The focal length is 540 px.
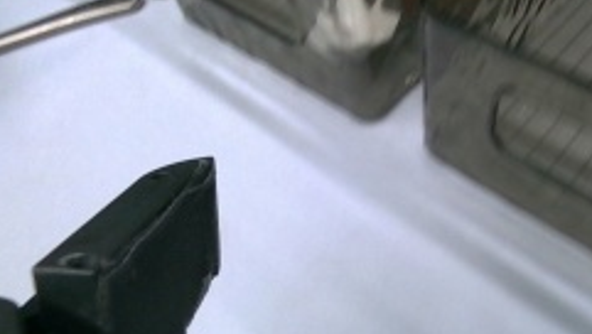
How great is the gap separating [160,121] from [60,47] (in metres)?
0.102

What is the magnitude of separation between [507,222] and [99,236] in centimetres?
16.4

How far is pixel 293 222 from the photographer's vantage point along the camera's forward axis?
0.220 metres

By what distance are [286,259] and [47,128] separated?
0.153 m

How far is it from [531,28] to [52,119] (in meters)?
0.246

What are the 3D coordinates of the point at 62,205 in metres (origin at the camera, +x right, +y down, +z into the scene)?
(-0.102, 0.016, 0.255)

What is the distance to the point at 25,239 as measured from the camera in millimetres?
248

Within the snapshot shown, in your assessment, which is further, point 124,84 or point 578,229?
point 124,84

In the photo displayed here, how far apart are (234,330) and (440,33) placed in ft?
0.415

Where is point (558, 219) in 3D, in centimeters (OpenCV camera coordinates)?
(9.5, 1.9, 18.3)

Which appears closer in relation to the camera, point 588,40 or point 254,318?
point 254,318

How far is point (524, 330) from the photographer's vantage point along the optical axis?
6.82 inches

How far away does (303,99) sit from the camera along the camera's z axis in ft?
0.854

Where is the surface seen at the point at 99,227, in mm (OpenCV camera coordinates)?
(-25, 8, 75)

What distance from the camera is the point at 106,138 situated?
0.275 m

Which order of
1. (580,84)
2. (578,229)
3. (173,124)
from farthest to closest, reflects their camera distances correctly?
(173,124)
(578,229)
(580,84)

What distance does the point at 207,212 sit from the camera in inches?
3.62

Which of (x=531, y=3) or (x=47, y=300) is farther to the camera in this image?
(x=531, y=3)

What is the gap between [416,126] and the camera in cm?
23.5

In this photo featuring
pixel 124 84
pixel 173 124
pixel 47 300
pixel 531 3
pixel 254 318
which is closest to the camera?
pixel 47 300

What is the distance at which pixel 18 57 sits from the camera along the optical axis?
0.332 m

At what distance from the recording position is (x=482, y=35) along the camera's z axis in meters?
0.153

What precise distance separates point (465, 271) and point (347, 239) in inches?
1.84
